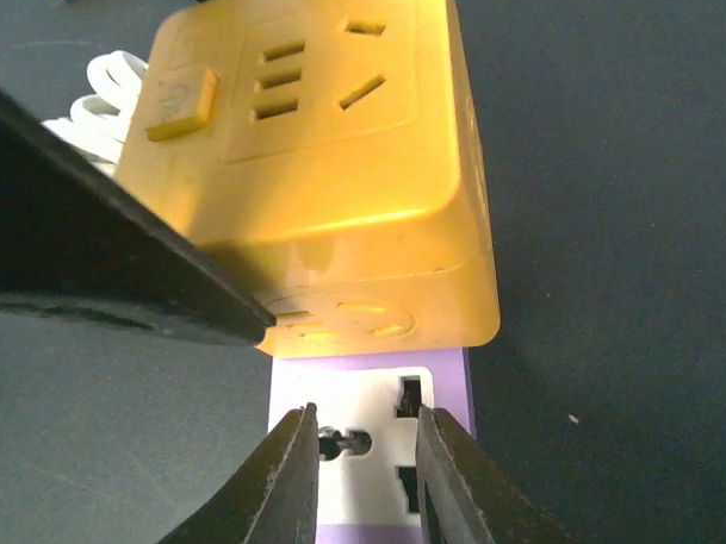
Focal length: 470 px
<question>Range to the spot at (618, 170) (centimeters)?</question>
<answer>15.2 cm</answer>
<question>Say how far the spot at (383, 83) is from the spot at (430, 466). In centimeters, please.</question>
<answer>6.1 cm</answer>
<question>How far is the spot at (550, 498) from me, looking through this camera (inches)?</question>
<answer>4.7 in</answer>
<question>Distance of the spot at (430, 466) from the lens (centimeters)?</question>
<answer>7.8 cm</answer>
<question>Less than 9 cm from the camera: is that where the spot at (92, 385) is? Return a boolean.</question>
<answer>false</answer>
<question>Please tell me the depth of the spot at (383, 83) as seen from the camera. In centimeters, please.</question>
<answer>6.8 cm</answer>
